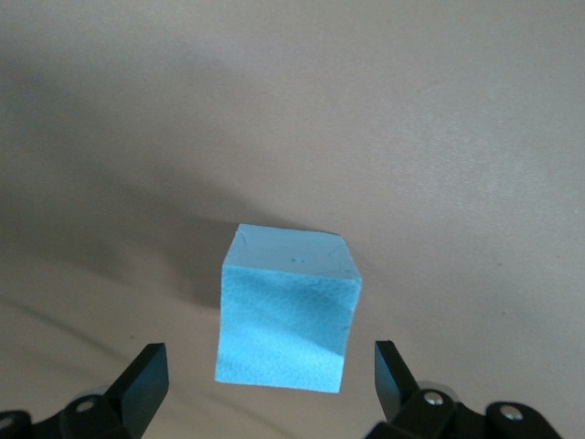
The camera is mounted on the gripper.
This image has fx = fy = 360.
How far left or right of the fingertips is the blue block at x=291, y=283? Looks like 0.009 m right.
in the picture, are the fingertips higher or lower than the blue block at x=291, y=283 In the picture, the fingertips appear lower than the blue block at x=291, y=283.
